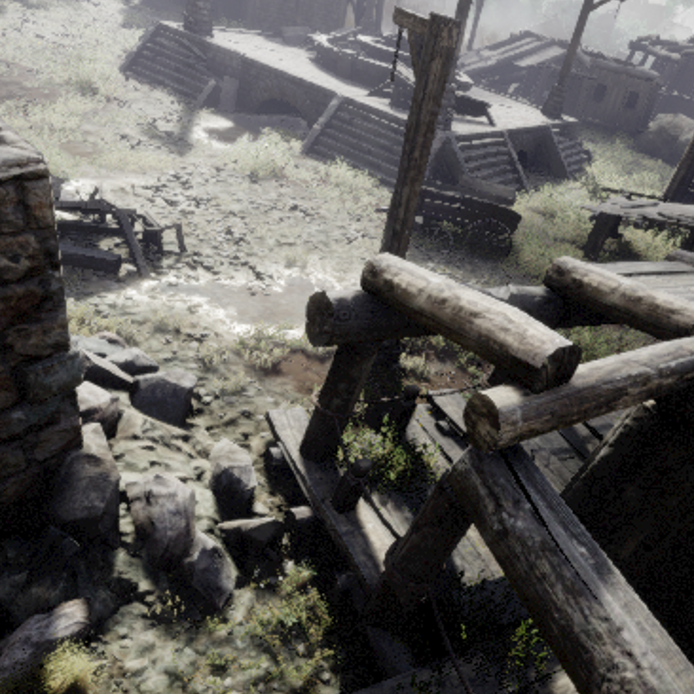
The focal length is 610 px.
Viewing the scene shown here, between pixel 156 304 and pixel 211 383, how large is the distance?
2.25 metres

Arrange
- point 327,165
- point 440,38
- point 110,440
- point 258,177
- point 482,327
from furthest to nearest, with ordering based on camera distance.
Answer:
point 327,165 > point 258,177 > point 440,38 > point 110,440 > point 482,327

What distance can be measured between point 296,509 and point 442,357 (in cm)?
466

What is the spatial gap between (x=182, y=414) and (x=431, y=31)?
5342mm

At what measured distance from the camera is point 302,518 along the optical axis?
6394mm

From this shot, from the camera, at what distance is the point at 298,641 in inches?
216

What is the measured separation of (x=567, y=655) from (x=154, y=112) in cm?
1954

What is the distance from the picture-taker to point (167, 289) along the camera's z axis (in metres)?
10.7

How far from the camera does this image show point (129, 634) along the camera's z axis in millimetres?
5127

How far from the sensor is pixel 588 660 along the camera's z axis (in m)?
3.03

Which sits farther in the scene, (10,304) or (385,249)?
(385,249)

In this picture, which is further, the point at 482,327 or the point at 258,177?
the point at 258,177

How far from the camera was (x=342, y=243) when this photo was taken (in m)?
13.8

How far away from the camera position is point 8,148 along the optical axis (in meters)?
4.26

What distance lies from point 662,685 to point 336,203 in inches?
544

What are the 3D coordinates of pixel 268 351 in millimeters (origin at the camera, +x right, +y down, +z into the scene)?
(-1151, 108, 9518)

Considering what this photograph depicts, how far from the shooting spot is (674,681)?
278 cm

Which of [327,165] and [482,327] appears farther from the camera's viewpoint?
[327,165]

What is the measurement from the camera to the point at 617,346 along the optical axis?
1191 centimetres

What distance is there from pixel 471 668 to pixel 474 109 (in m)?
20.1

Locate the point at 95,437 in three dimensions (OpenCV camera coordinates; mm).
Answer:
(-2263, 852, 5845)

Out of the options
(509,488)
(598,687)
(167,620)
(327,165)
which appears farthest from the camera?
(327,165)

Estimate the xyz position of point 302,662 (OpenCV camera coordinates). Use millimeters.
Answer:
(-393, 2845, 5299)
